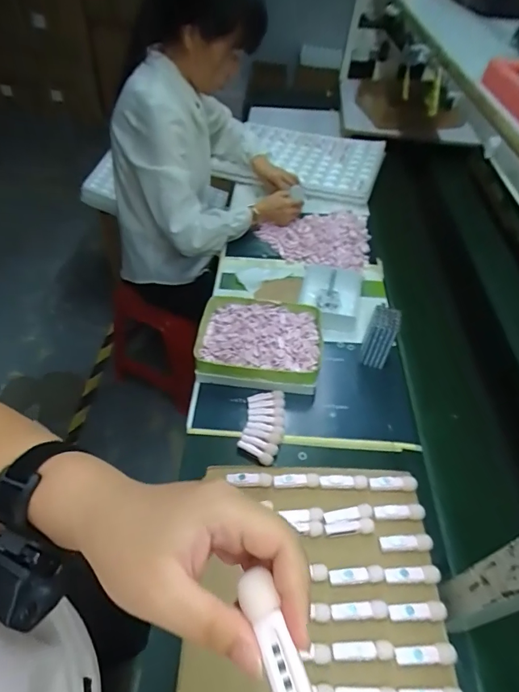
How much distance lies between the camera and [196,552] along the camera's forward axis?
0.20 metres

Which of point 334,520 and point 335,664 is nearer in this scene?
point 335,664

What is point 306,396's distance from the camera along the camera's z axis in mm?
787

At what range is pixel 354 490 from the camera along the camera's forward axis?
1.900ft

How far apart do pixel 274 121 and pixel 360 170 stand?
0.50m

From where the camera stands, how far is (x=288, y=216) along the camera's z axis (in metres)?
1.09

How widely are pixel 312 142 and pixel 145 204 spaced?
634 mm

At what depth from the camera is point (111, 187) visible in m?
1.61

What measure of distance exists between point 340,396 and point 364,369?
0.07m

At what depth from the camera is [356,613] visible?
0.48 meters

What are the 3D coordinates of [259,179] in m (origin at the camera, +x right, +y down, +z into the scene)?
(0.001, -0.486, 1.226)

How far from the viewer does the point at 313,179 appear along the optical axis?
1.21 metres

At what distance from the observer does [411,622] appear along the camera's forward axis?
1.559 ft

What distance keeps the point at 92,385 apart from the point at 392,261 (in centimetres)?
125.2

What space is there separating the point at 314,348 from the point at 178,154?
56.4 cm

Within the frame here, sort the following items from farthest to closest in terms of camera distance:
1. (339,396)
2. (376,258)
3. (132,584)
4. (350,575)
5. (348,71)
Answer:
1. (348,71)
2. (376,258)
3. (339,396)
4. (350,575)
5. (132,584)

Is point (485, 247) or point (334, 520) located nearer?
point (334, 520)

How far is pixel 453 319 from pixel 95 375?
131.2 cm

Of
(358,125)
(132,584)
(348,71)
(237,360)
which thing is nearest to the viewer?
(132,584)

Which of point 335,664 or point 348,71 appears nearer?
point 335,664

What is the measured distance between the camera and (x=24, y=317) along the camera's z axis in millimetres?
1836

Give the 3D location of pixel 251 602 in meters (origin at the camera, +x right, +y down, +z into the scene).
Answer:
(-0.004, 0.117, 0.192)

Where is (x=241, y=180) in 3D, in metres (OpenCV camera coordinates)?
(-0.055, -0.494, 1.258)
